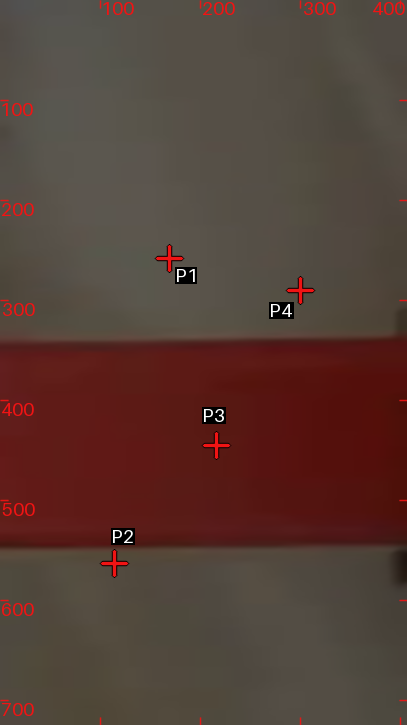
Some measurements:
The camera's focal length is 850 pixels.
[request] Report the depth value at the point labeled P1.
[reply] 0.162 m.
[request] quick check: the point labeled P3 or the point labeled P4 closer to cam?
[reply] The point labeled P3.
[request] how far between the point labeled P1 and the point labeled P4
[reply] 0.025 m.
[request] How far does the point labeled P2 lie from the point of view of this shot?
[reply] 0.155 m.
